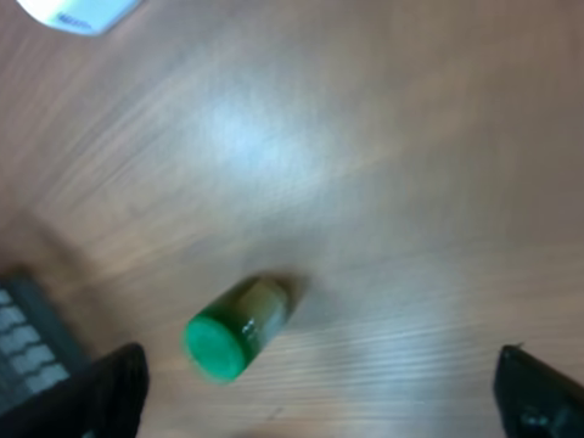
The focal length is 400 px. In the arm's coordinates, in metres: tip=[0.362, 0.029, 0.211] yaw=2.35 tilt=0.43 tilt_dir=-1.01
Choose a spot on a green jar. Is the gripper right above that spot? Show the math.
Green jar: pixel (234, 327)
Going straight down, the gripper lands at: (448, 173)
Gap right in the image ≈ -0.150 m
Gap up in the image ≈ -0.132 m
Image right, in the arm's axes = (cos(yaw), sin(yaw)) = (cos(2.35), sin(2.35)) = (-0.703, 0.711)
Image up, in the arm's axes = (-sin(yaw), cos(yaw)) = (-0.711, -0.703)
Move = gap right × image right + gap up × image up = -0.150 × (-0.703, 0.711) + (-0.132) × (-0.711, -0.703) = (0.199, -0.014) m
New position = tip + move = (0.362, 0.029) + (0.199, -0.014) = (0.561, 0.015) m
Distance to move = √(0.199² + (-0.014)²) = 0.199 m
Lined up (within 0.02 m)? 0.199 ≥ 0.02, so no
